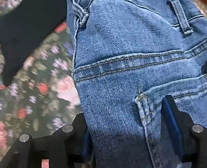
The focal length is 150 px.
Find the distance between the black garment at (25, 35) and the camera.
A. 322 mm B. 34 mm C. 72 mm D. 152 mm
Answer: A
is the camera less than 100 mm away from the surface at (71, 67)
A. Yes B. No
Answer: B
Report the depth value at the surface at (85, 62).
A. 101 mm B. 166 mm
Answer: A
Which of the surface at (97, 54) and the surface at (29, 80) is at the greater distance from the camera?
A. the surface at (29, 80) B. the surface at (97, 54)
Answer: A
